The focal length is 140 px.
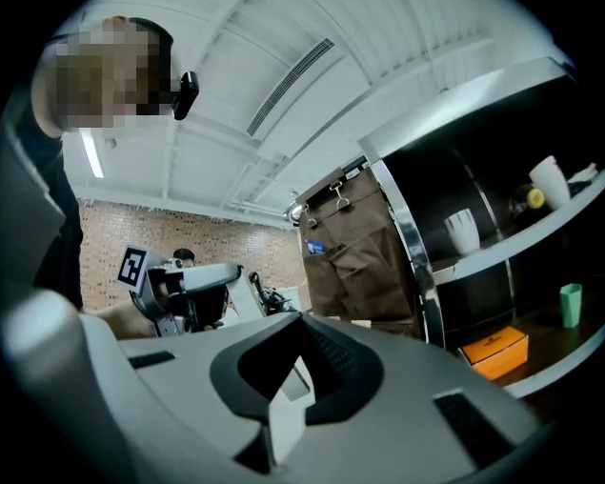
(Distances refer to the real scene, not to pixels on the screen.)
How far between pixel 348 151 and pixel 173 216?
145.26 inches

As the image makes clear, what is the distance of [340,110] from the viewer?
1.461 metres

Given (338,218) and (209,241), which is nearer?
(338,218)

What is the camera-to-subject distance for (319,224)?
14.87 inches

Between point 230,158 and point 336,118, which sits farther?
point 230,158

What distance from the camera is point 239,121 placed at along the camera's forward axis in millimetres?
1604

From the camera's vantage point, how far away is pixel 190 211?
2634 mm

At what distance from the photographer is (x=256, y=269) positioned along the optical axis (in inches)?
121.57

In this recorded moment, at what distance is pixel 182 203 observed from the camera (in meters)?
2.564

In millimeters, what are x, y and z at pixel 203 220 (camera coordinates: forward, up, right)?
(2767, 463, -2162)

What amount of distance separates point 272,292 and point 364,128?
3.018 meters

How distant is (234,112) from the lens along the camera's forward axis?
146.3cm

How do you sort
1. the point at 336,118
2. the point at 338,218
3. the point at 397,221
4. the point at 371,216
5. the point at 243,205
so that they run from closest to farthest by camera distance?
the point at 397,221 < the point at 371,216 < the point at 338,218 < the point at 336,118 < the point at 243,205

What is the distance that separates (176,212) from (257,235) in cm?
189.6

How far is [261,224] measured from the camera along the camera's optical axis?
3.573 metres

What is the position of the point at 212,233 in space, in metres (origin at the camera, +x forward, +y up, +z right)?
(2.802, 0.170, -1.922)

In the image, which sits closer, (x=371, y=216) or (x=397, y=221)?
(x=397, y=221)

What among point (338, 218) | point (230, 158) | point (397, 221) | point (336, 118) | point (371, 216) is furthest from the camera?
point (230, 158)

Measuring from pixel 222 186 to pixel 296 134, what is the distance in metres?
1.908

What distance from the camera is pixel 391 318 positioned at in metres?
0.230

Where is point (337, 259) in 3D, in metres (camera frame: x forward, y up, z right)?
(0.272, -0.034, 0.068)

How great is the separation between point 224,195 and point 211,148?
1208mm

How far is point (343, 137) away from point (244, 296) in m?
2.647
